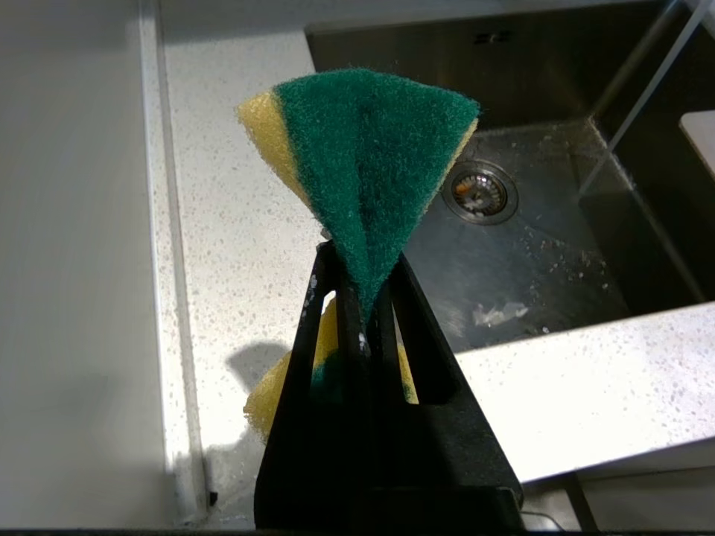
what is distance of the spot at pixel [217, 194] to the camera 39.0 centimetres
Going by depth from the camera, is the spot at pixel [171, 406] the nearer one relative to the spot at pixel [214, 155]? yes
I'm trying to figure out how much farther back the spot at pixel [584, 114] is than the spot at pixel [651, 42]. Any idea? 10.8 centimetres
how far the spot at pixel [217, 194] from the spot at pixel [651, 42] 62.8 centimetres
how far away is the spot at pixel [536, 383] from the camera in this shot 35.6 centimetres
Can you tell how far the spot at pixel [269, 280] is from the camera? 36.2 centimetres
